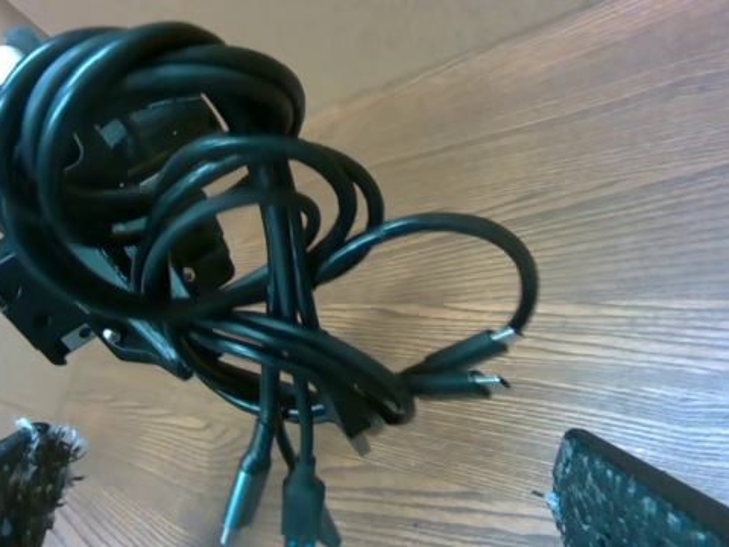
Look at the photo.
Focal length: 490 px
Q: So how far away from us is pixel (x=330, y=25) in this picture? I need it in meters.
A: approx. 0.687m
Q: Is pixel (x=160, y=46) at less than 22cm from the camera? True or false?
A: true
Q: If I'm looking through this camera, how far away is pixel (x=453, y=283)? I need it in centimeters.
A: approx. 50.7cm
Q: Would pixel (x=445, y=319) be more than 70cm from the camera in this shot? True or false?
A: false
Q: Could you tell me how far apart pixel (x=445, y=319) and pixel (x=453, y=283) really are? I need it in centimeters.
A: approx. 4.0cm
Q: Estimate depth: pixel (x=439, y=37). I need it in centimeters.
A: approx. 66.9cm
